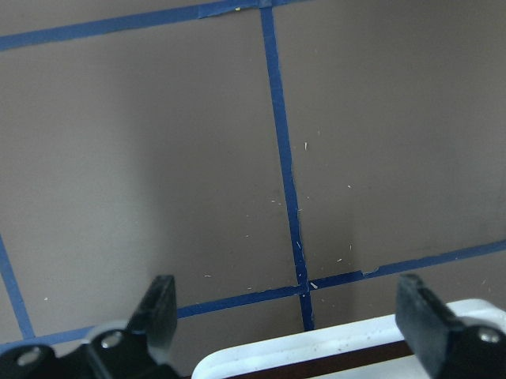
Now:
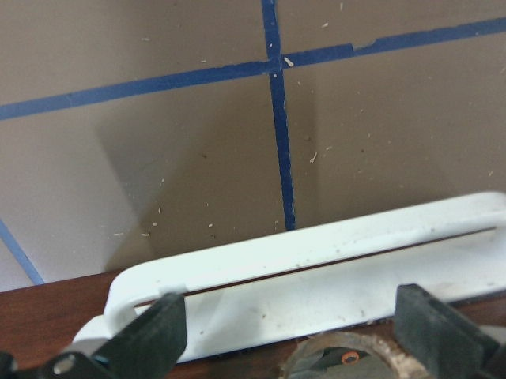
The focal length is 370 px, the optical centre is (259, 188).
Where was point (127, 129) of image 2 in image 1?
[186, 341]
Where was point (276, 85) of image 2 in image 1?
[305, 303]
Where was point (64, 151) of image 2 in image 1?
hidden
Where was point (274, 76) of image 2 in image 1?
[303, 296]
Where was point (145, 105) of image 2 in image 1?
[202, 322]
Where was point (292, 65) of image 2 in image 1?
[316, 288]
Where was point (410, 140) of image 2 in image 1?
hidden
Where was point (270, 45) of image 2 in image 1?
[300, 275]
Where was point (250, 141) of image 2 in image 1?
hidden
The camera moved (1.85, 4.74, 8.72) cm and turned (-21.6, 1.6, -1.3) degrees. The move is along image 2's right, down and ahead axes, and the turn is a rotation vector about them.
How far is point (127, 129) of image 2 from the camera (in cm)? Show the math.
Same point in image 1: (186, 341)
Lens distortion: small
Without the rotation = (186, 341) rotated by (21.6, -1.6, 1.3) degrees = (179, 192)
Disparity in y = 192 − 129 = 63 px
Pixels from centre = 192 − 188 = 4 px
Depth = (focal length × move down − pixels from centre × move ahead) ÷ disparity = (370 × 4.74 − 4 × 8.72) ÷ 63 = (1753.8 − 34.88) ÷ 63 = 1718.92 ÷ 63 = 27.3 cm
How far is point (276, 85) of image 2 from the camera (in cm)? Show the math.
Same point in image 1: (305, 303)
Lens distortion: small
Without the rotation = (305, 303) rotated by (21.6, -1.6, 1.3) degrees = (292, 161)
Disparity in y = 161 − 85 = 76 px
Pixels from centre = 161 − 188 = -27 px
Depth = (focal length × move down − pixels from centre × move ahead) ÷ disparity = (370 × 4.74 − (-27) × 8.72) ÷ 76 = (1753.8 − (-235.44)) ÷ 76 = 1989.24 ÷ 76 = 26.2 cm
